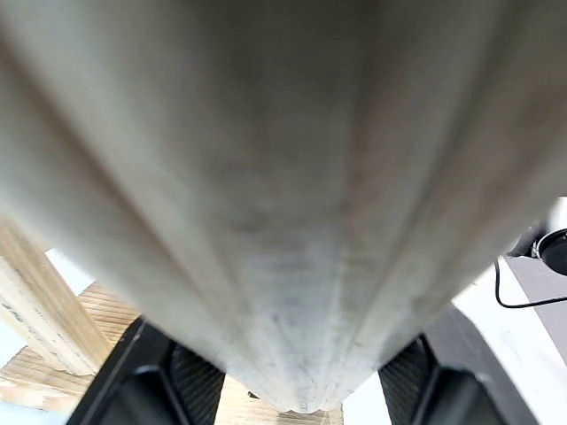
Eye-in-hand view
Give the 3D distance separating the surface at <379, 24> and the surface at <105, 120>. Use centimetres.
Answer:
3.6 cm.
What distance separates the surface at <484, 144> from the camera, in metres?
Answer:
0.038 m.
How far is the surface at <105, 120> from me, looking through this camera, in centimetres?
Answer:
3.5 cm.
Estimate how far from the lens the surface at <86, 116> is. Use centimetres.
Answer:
3.5 cm.
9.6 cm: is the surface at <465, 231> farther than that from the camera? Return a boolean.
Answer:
False
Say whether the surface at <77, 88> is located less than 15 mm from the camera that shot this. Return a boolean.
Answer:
False
